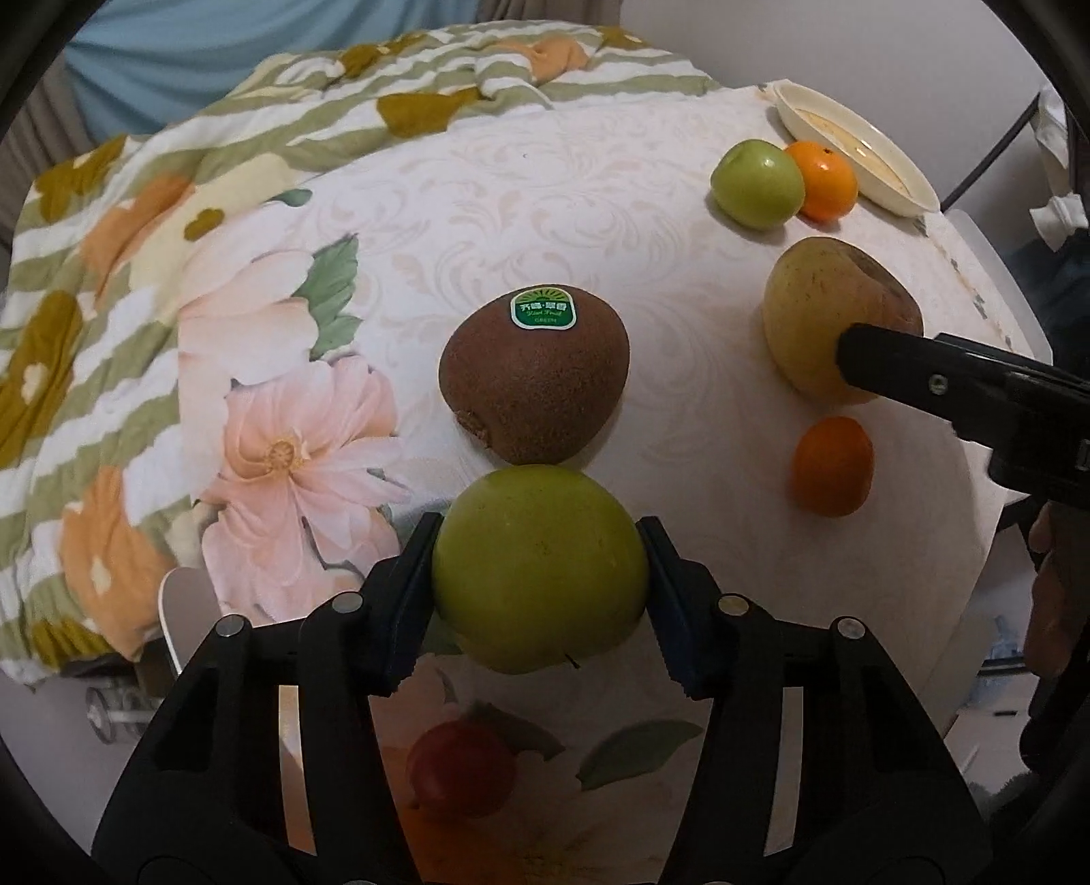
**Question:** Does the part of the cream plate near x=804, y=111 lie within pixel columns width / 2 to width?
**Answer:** Yes

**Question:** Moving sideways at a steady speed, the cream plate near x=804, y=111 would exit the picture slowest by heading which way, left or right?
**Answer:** Left

